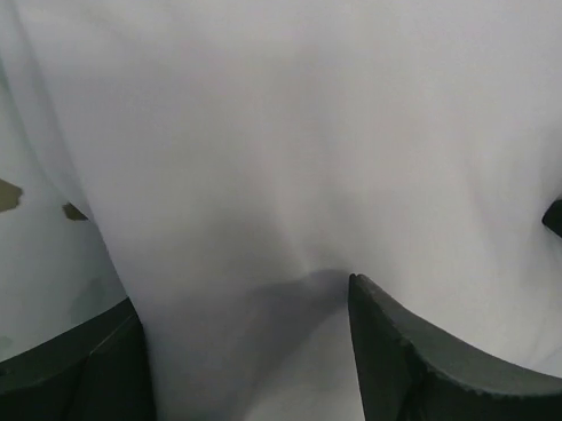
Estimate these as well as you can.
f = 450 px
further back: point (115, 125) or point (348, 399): Point (348, 399)
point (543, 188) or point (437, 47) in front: Point (437, 47)
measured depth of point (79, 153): 11.9 cm
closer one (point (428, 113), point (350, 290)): Point (350, 290)
